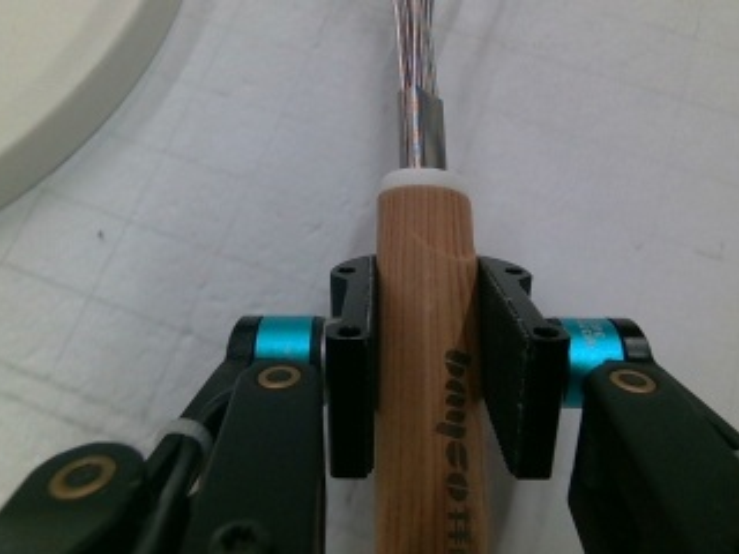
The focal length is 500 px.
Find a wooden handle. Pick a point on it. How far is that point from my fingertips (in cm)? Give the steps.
Where the fingertips would meet: pixel (421, 310), depth: about 11.4 cm
Wooden handle: pixel (430, 502), depth: about 7.3 cm
Forward = object depth - fingertip depth = 7.3 - 11.4 = -4.1 cm
Right of the fingertips: about -0.2 cm
Down from the fingertips: about 2.5 cm
Total distance = sqrt(forward^2 + right^2 + down^2) = sqrt((-4.1)^2 + (-0.2)^2 + 2.5^2) = 4.8 cm
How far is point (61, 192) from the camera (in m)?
0.123
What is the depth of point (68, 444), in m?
0.107
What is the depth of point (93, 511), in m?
0.048
